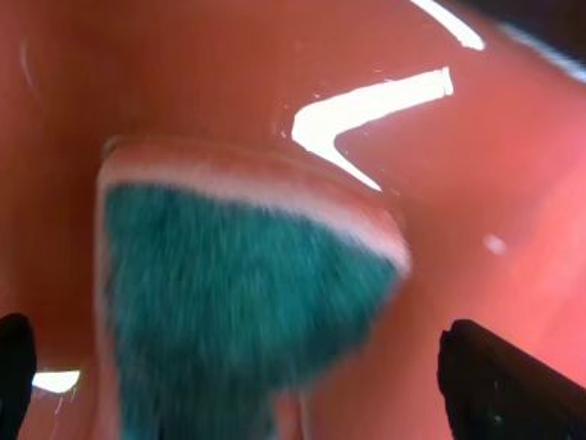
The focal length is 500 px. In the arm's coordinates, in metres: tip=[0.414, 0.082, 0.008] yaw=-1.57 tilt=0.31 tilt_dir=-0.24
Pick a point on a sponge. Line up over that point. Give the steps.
Sponge: at (254, 258)
Spot straight below the gripper: (234, 342)
Gap right in the picture ≈ 0.002 m
Gap up in the picture ≈ 0.022 m
Picture right, in the arm's axes = (cos(yaw), sin(yaw)) = (cos(-1.57), sin(-1.57)) = (0.001, -1.000)
Picture up, in the arm's axes = (-sin(yaw), cos(yaw)) = (1.000, 0.001)
Move = gap right * picture right + gap up * picture up = 0.002 * (0.001, -1.000) + 0.022 * (1.000, 0.001) = (0.022, -0.002) m
Target = tip + move = (0.414, 0.082) + (0.022, -0.002) = (0.436, 0.080) m
Distance to move = sqrt(0.022^2 + (-0.002)^2) = 0.022 m
Already lined up (within 0.02 m)? 0.022 >= 0.02, so no
